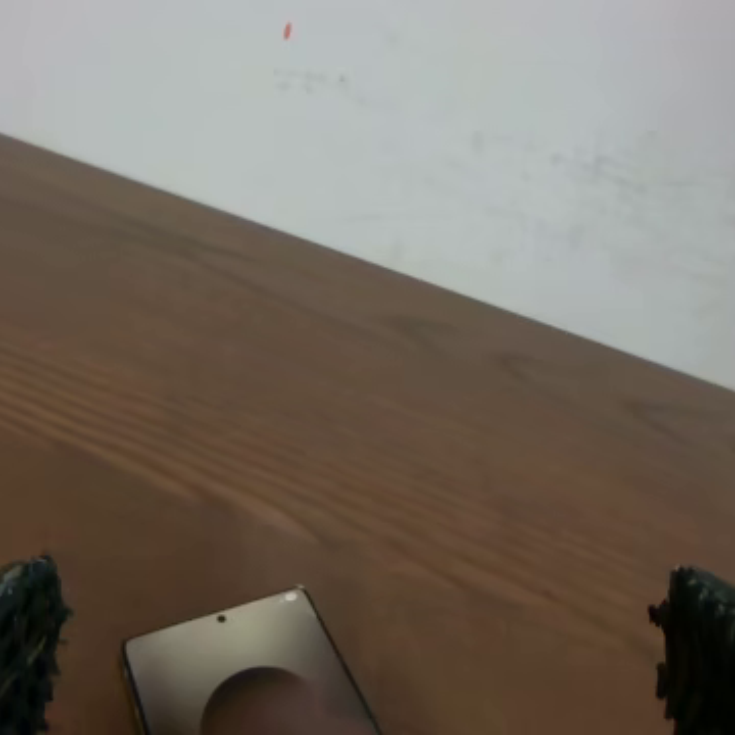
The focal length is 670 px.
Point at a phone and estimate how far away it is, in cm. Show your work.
Position in the image: (237, 672)
Opposite edges: (123, 661), (344, 661)
Apparent size = 344 - 123 = 221 px
Physical size ≈ 8.1 cm
Depth = focal length * physical size / apparent size = 670 * 8.1 / 221 = 24.6 cm
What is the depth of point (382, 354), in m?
0.485
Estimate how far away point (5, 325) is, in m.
0.385
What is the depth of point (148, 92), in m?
0.575
